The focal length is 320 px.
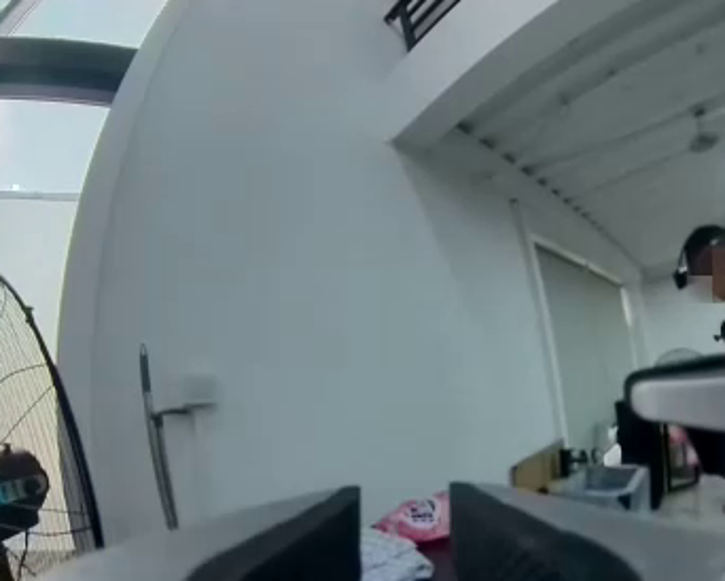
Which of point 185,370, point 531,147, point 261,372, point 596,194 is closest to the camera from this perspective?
point 185,370

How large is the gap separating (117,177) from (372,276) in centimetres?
87.0

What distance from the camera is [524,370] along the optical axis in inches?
62.29

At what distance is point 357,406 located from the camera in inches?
38.94

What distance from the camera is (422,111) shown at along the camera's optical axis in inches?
51.43

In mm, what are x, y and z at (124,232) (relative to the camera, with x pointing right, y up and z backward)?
(-639, 168, -767)

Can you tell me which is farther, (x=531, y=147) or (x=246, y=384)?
(x=531, y=147)

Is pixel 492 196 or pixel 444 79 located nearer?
pixel 444 79

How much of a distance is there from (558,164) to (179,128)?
2.226 meters

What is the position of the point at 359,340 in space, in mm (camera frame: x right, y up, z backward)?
(-12, -168, -1069)

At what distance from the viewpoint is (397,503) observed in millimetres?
950

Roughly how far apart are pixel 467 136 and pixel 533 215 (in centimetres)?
87.9

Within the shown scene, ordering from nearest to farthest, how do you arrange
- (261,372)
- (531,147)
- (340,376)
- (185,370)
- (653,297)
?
(185,370) → (261,372) → (340,376) → (531,147) → (653,297)

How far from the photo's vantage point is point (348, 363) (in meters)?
1.020

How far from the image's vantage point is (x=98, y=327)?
0.671 metres

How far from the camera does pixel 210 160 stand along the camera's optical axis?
3.154ft

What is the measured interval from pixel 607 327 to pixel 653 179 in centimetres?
179.2

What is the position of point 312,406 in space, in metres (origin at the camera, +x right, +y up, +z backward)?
(-0.153, -0.342, -0.911)

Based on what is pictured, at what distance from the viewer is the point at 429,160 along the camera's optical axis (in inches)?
63.32

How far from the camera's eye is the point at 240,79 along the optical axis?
110.0 cm

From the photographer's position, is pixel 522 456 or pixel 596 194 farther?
pixel 596 194

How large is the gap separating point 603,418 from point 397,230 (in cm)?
282.4

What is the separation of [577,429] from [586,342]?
0.870 m
